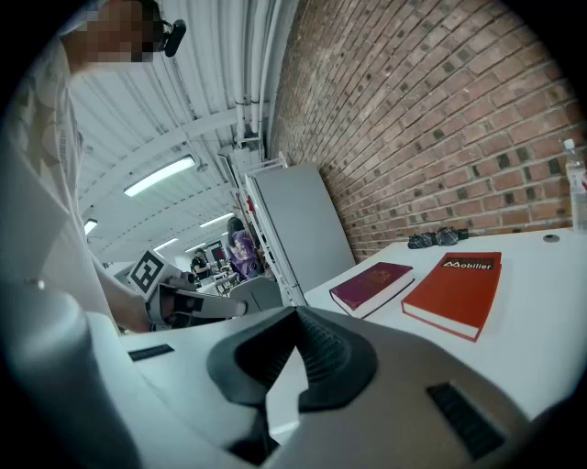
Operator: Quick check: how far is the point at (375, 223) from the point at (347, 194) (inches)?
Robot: About 11.7 inches
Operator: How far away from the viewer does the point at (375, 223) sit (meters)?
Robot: About 0.810 meters
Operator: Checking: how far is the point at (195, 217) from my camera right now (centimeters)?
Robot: About 317.4 centimeters
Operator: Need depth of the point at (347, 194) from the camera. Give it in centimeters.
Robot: About 94.9 centimeters
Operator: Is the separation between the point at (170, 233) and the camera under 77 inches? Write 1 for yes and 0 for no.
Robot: 0
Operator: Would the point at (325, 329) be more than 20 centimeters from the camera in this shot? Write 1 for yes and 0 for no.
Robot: 0
